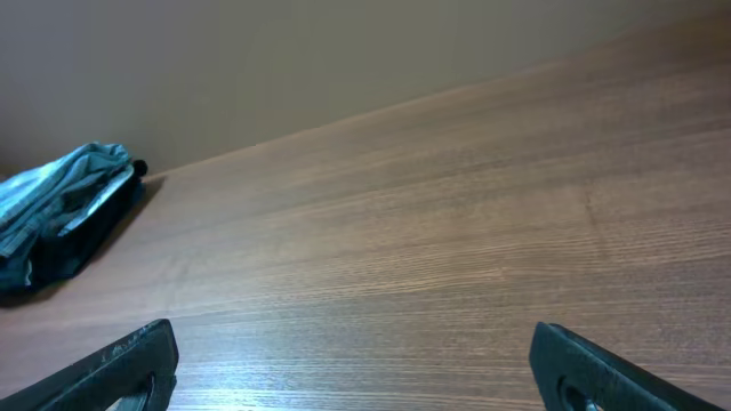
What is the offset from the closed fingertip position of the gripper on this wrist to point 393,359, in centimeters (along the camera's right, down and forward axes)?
(2.3, 7.8, 17.5)

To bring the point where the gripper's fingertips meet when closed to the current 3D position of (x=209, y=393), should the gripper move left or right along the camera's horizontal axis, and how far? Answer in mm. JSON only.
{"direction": "left", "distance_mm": 126}

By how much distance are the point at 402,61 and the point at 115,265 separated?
0.519 metres

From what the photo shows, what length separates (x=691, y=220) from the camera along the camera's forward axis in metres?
0.269

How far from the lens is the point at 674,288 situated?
9.34 inches

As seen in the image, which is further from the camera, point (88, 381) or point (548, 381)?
point (548, 381)

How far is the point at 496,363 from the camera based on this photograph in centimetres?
24.1

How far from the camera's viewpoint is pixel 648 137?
0.349 m

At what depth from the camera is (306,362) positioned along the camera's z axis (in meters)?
0.294

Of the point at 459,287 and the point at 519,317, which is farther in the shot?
the point at 459,287

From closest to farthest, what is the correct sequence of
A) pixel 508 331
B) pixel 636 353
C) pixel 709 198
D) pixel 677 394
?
1. pixel 677 394
2. pixel 636 353
3. pixel 508 331
4. pixel 709 198

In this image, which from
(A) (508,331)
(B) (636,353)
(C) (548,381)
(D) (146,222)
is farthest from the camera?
(D) (146,222)

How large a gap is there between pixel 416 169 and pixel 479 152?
0.246 feet

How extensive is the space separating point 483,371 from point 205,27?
0.591 m

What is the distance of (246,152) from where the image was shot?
69.1 centimetres

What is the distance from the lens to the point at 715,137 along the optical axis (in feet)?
1.053

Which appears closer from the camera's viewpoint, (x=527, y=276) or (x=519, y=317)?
(x=519, y=317)

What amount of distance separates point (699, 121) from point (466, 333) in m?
0.303

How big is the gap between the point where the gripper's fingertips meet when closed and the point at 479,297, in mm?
212

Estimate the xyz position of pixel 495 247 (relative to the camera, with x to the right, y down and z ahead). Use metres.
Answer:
(0.113, 0.037, 0.315)

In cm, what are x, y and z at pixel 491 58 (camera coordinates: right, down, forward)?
(19.1, -21.4, 54.2)

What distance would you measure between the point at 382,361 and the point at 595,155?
280 millimetres

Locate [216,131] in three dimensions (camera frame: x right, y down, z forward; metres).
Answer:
(-0.271, -0.134, 0.687)

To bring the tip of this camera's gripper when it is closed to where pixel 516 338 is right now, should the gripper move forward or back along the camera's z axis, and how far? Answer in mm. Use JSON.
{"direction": "forward", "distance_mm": 154}

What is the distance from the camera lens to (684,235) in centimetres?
26.2

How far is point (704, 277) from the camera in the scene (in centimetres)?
23.6

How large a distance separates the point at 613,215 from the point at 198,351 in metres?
0.382
